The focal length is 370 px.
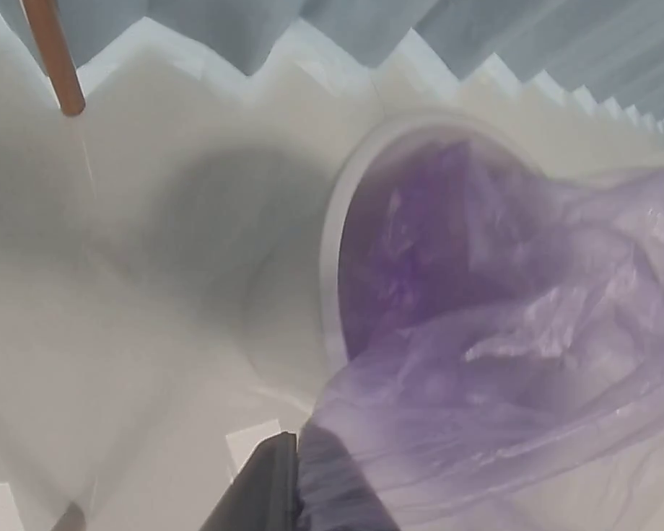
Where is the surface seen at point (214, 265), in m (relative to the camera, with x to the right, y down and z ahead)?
(-0.120, 0.001, 0.372)

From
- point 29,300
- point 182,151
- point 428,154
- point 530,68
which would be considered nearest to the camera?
point 428,154

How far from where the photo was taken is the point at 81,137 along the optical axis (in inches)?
12.85

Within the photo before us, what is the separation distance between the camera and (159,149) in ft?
1.194

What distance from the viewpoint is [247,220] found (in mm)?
396

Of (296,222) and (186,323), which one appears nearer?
(186,323)

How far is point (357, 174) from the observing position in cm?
17.9

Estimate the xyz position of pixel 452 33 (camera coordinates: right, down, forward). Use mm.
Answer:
(188, -340, 489)

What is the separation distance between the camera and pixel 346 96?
0.486m

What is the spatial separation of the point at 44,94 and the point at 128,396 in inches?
13.17

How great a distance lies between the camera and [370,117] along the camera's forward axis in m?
0.500

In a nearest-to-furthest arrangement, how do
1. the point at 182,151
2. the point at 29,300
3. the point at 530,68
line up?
the point at 29,300 < the point at 182,151 < the point at 530,68

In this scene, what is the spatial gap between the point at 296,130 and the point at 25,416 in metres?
0.426

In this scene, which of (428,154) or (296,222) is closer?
(428,154)

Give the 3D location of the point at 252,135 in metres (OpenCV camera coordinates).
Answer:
(-0.092, -0.152, 0.415)

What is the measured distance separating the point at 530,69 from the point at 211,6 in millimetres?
592

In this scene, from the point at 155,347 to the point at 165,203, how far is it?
146 millimetres

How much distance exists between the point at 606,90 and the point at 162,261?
3.515ft

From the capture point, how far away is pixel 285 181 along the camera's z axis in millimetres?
424

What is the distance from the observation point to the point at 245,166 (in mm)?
405

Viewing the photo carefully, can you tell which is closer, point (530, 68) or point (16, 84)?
point (16, 84)

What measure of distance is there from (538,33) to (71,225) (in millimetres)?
748

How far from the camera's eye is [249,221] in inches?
15.60
